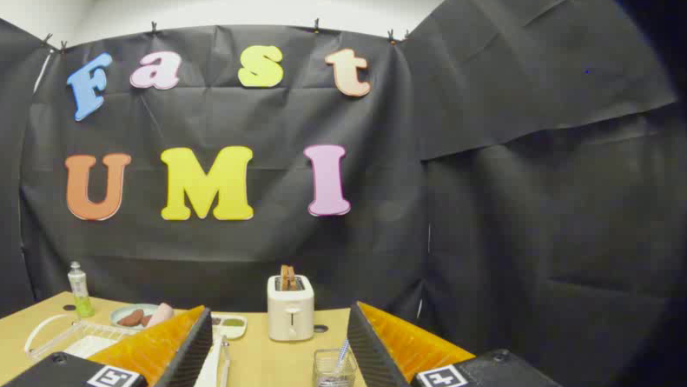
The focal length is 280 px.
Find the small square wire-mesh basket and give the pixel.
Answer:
[334,375]

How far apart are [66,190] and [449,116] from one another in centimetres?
156.3

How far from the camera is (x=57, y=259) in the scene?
0.643 m

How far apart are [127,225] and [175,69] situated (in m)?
0.757

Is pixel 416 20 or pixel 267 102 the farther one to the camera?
pixel 416 20

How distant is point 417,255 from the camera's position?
1126mm

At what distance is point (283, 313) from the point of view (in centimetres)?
64.0

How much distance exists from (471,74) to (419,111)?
14.64 inches

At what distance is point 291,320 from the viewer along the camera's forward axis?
2.102 feet

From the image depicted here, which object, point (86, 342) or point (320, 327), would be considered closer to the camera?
point (86, 342)

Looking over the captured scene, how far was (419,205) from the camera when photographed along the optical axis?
1.147 metres

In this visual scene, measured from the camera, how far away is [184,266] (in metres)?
0.858

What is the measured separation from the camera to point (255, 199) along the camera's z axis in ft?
3.191

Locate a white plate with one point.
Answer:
[209,377]

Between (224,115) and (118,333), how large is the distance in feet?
3.047

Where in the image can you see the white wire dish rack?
(84, 334)

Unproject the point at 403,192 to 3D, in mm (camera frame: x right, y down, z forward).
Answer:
(249, -5, 1138)

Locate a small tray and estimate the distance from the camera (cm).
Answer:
(229, 325), 67.1 cm

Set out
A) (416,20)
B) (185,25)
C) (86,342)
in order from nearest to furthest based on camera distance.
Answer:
(86,342)
(185,25)
(416,20)

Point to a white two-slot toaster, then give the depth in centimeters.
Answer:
[290,308], 64.3 centimeters

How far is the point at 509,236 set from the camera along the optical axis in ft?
2.373

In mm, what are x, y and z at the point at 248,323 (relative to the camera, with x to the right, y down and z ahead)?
(-274, 464, 745)
